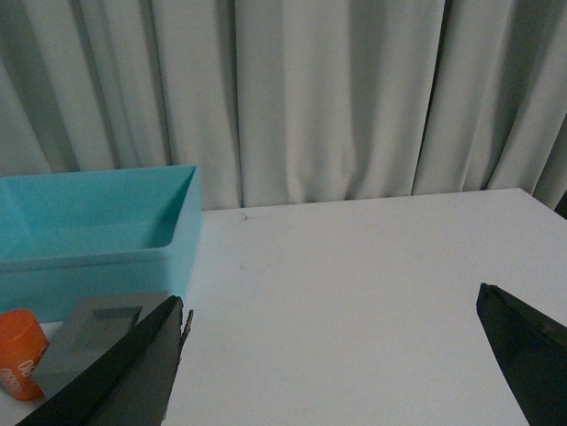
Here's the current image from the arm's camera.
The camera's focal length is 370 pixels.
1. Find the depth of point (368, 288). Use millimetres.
About 499 mm.
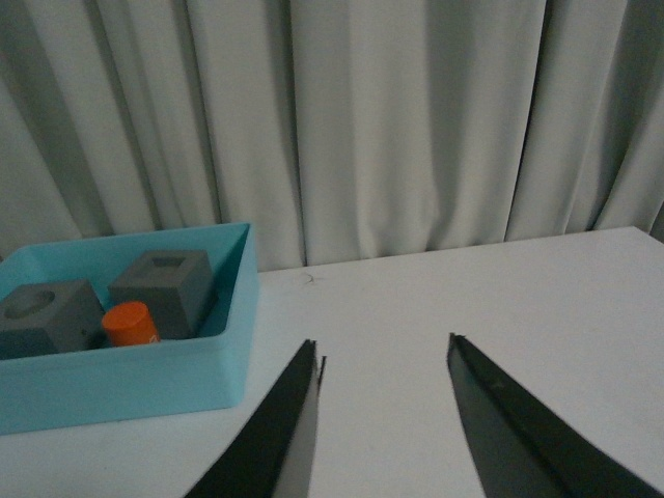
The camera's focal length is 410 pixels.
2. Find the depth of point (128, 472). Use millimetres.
About 377 mm.
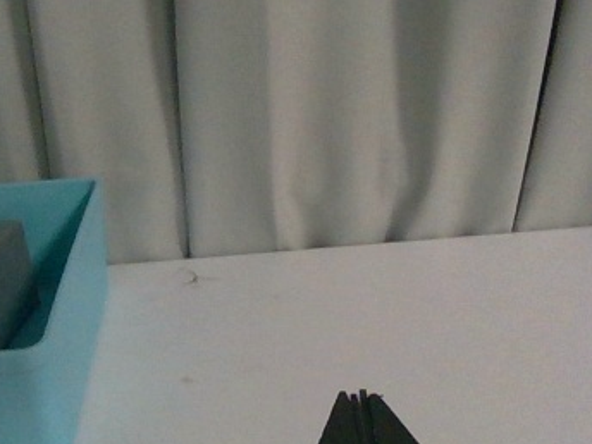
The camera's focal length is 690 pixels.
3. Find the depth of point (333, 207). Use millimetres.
About 676 mm.
